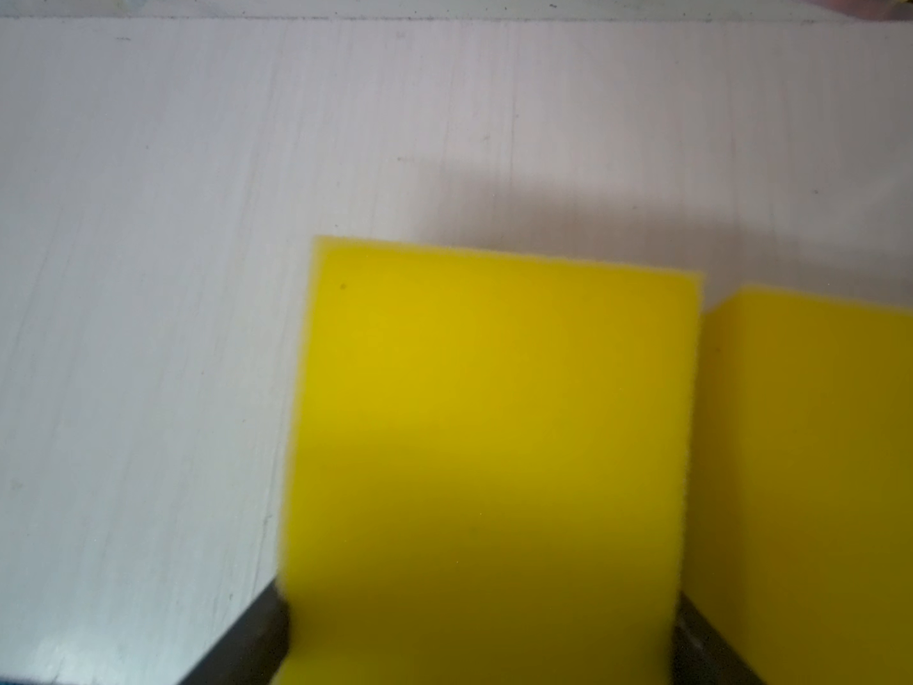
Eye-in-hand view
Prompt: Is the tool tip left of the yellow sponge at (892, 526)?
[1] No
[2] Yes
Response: 2

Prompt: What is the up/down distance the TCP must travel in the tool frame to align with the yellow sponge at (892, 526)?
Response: up 1.7 cm

